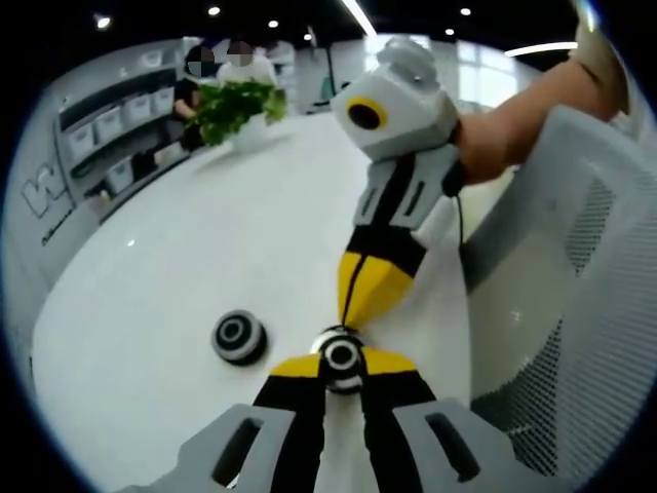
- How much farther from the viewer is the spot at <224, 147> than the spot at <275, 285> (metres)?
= 0.71
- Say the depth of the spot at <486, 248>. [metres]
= 0.18
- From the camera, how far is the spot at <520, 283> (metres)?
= 0.14
